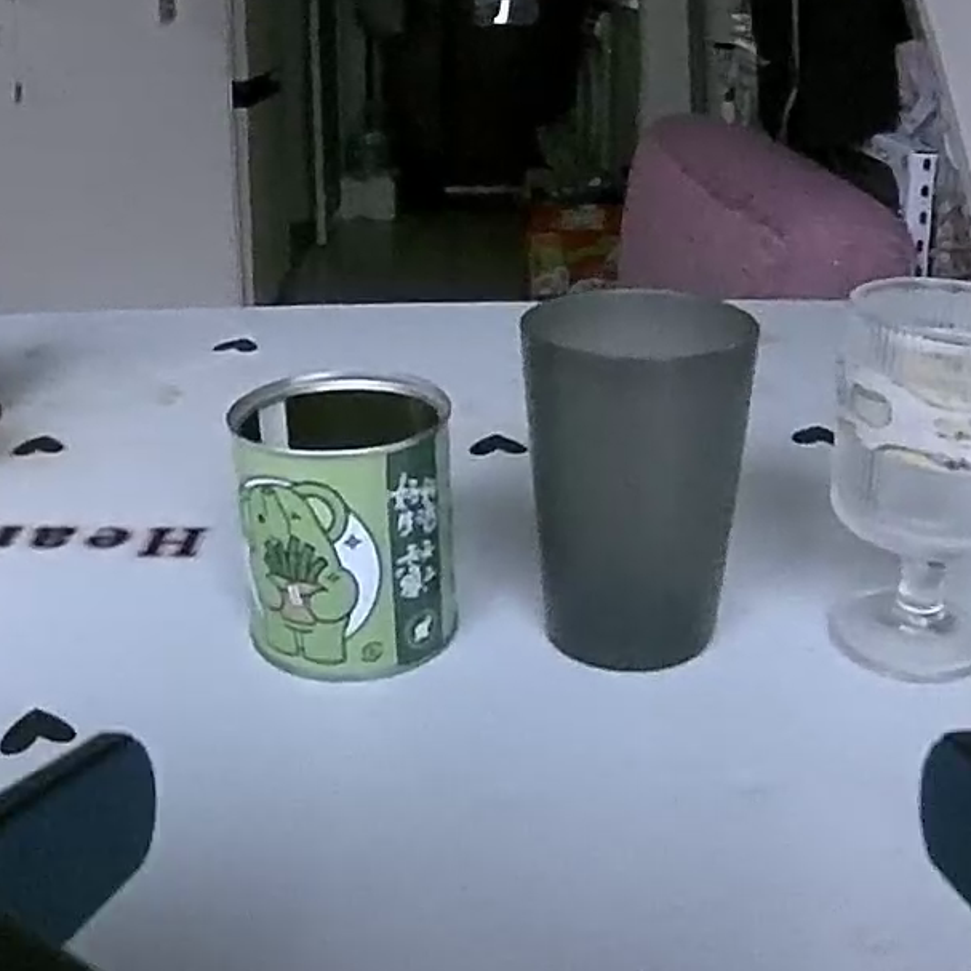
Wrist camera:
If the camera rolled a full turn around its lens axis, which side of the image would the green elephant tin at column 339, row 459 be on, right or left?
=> Left.
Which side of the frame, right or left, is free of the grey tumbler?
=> Left.
